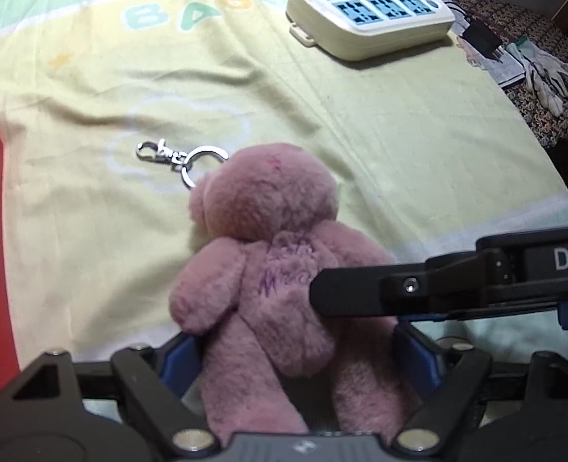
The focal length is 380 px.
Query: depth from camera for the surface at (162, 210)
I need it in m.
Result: 0.205 m.
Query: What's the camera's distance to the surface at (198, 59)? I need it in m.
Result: 0.258 m.
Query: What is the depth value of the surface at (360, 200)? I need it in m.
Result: 0.231 m.
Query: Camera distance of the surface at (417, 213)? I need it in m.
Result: 0.238 m.
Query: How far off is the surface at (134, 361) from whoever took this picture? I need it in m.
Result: 0.090 m.
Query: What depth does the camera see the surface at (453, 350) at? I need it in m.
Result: 0.102 m.
